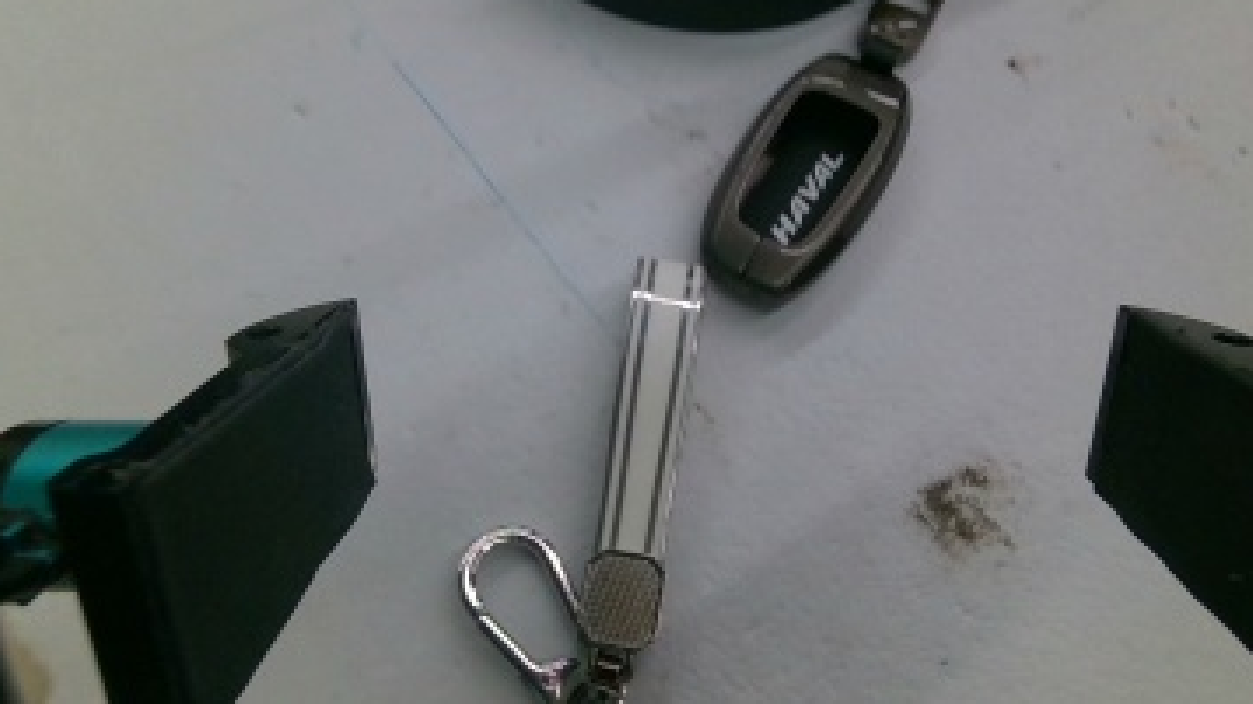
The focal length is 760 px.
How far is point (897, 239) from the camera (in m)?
0.21
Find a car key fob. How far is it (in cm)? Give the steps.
Location: (810, 166)
Endpoints: (775, 98), (892, 176)
Apparent size = √((892 − 775)² + (176 − 98)²) = 141 px
True size ≈ 3.9 cm
Depth = focal length × true size ÷ apparent size = 760 × 3.9 ÷ 141 = 21.0 cm
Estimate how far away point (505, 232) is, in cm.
21.0
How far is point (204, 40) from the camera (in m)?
0.24
